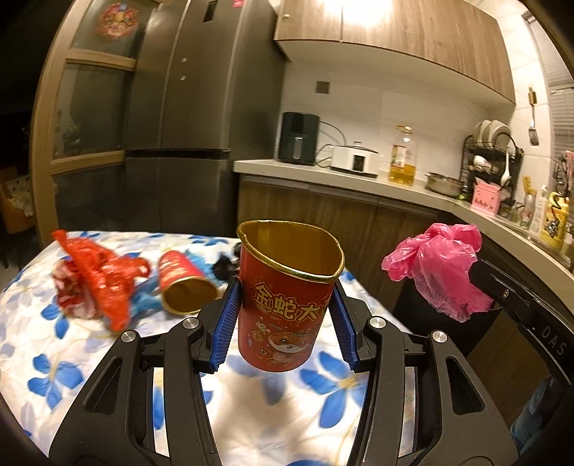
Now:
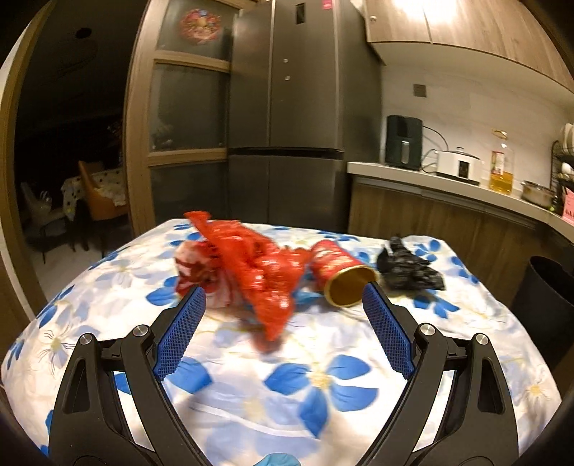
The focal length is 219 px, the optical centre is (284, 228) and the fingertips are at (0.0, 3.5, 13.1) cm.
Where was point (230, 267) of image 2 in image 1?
[86, 279]
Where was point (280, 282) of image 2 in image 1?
[117, 292]
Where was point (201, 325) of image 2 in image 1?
[76, 334]
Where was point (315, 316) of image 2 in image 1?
[161, 322]
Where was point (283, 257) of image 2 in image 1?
[122, 268]
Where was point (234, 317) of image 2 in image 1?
[100, 326]
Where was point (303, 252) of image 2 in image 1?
[143, 263]
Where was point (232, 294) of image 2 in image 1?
[96, 304]
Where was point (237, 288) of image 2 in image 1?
[95, 298]
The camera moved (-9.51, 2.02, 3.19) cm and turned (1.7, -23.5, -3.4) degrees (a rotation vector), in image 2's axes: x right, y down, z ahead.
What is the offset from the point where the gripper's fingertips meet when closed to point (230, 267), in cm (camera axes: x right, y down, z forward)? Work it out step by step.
Match in image 1: (86, 279)
Lens distortion: too large to triangulate
Depth by eye ~ 21.0 cm
Right of the camera ~ -5.3 cm
Down from the camera ~ 3.9 cm
From the fingertips = (right, down, depth) - fingertips = (-5.3, 3.9, 21.0) - (0.0, 3.5, 13.1) = (-5.3, 0.4, 7.9) cm
Between the fingers? no
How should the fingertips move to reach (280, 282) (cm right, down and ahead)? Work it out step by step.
Match in image 1: (117, 292)
Lens distortion: too large to triangulate
Depth by eye ~ 20.1 cm
Right of the camera = (x - centre x) * depth / focal length = (280 - 284) * 20.1 / 219 = -0.4 cm
Down from the camera = (y - centre y) * depth / focal length = (282 - 228) * 20.1 / 219 = 5.0 cm
From the fingertips = (right, down, depth) - fingertips = (-0.4, 5.0, 20.1) - (0.0, 3.5, 13.1) = (-0.4, 1.5, 7.0) cm
Between the fingers? no
